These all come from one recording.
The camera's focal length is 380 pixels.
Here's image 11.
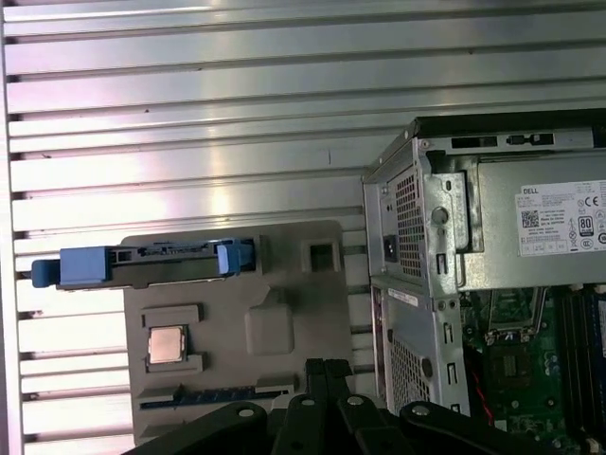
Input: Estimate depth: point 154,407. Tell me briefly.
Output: Depth: 34 cm.
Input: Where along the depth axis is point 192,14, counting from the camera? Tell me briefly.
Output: 39 cm, roughly.
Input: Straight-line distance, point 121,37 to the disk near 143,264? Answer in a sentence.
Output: My estimate is 29 cm.
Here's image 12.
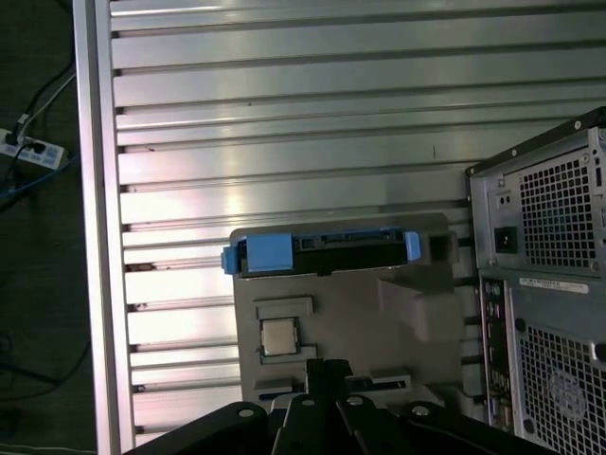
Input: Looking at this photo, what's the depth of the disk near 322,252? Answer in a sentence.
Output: That's 22 cm.
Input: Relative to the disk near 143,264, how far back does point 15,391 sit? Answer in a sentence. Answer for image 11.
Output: Depth difference is 15 cm.
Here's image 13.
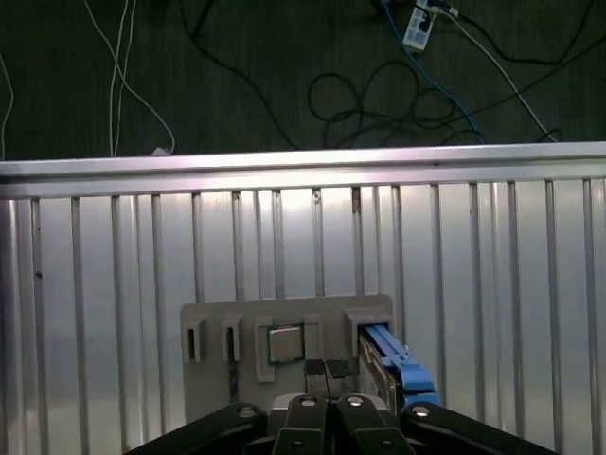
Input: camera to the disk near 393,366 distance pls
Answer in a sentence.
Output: Its depth is about 24 cm.
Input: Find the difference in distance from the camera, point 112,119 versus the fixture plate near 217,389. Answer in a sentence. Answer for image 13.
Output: My estimate is 84 cm.
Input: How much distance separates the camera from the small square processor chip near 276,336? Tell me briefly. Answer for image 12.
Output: About 36 cm from the camera.
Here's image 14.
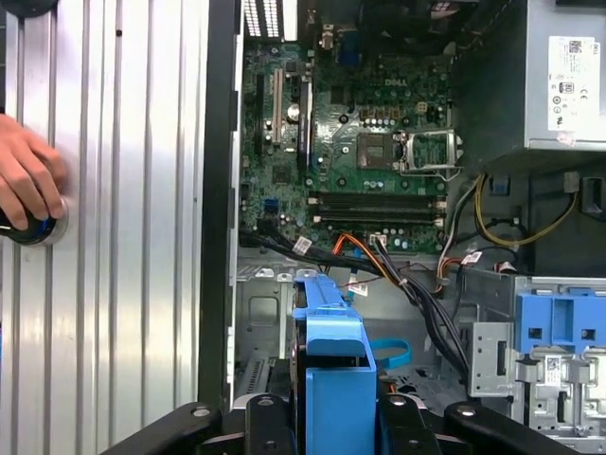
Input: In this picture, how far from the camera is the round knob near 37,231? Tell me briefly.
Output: 43 cm, roughly.
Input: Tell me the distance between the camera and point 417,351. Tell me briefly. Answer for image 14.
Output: 46 cm or so.
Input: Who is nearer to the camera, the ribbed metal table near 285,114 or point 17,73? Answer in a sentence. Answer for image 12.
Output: Pretty sure it's the ribbed metal table near 285,114.
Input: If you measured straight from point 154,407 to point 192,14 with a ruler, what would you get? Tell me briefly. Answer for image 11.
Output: ~39 cm
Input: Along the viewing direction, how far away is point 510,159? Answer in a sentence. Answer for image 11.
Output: The camera is 22 cm from point 510,159.
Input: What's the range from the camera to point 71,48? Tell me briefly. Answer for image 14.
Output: 46 cm or so.
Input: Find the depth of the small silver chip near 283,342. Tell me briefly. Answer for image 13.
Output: 36 cm or so.
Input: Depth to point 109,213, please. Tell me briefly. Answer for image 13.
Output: Looks like 37 cm.
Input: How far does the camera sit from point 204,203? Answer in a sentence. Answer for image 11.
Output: It's 38 cm away.
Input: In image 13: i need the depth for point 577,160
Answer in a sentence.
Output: I'd say 38 cm.
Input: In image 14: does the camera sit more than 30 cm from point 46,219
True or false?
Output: True
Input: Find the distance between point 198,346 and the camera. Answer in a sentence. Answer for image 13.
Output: Its depth is about 34 cm.
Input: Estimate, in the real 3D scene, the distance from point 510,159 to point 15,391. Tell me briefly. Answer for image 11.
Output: About 48 cm.
